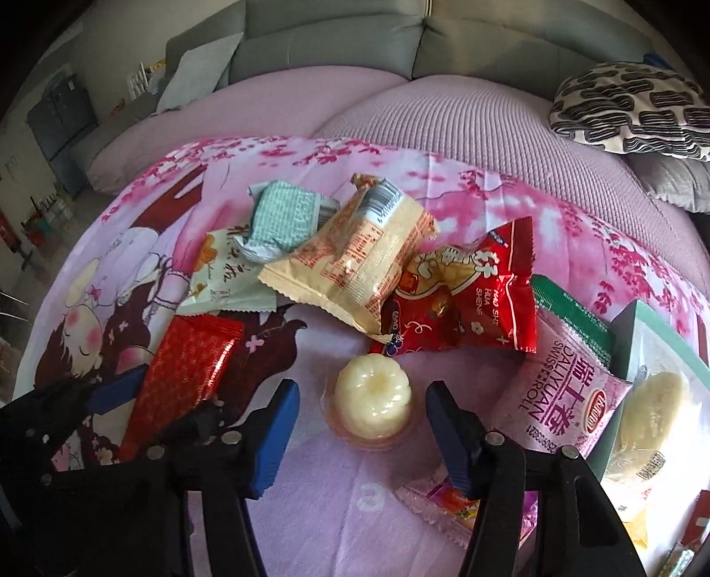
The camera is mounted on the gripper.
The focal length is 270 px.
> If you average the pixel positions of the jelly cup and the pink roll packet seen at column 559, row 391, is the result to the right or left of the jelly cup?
Right
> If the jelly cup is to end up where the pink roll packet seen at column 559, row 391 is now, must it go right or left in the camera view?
Right
